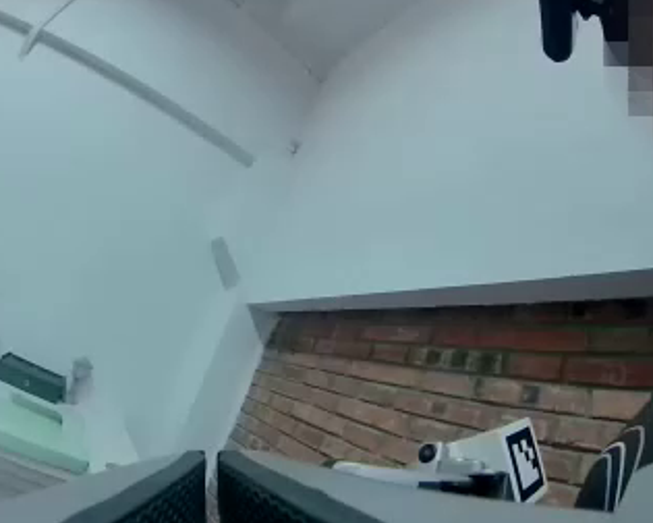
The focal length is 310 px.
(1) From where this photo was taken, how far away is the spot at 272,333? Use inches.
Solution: 51.3 in
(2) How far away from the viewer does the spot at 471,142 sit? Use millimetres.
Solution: 872 mm
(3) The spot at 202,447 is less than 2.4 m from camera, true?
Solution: yes
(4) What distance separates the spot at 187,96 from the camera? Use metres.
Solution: 1.353 m
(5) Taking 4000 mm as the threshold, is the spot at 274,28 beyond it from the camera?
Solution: no
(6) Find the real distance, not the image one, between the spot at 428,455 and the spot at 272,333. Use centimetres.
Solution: 110.6 cm
